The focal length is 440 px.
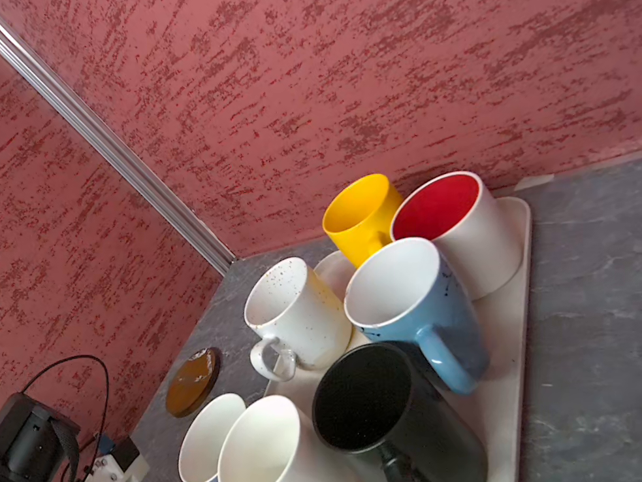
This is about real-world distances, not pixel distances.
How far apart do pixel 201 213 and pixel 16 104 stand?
37.4 centimetres

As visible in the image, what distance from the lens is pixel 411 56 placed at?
0.48m

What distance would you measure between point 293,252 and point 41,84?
1.702 ft

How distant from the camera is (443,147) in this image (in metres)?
0.55

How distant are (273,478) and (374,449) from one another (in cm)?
12.1

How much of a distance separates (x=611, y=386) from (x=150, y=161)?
72.3 cm

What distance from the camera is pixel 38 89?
702 mm

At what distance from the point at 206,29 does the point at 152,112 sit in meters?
0.20

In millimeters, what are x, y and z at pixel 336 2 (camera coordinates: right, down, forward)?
(9, -220, 463)

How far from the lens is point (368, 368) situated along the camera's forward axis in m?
0.35

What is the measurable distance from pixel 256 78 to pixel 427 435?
438mm

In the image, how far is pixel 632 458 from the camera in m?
0.30

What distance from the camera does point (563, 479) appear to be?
1.014 feet

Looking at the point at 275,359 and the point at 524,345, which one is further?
the point at 275,359

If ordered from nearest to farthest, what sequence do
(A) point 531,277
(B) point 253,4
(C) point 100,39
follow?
(A) point 531,277, (B) point 253,4, (C) point 100,39

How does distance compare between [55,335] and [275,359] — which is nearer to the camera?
[275,359]

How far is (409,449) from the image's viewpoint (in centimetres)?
28.0

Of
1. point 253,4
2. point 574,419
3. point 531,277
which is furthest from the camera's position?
point 253,4

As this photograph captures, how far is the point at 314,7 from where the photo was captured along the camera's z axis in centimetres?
47.5

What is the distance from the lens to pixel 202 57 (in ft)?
1.87

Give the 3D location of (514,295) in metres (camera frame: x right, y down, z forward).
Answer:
(0.156, 0.045, 0.418)

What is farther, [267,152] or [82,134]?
[82,134]

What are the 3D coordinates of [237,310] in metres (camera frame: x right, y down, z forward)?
(-0.145, 0.110, 0.730)
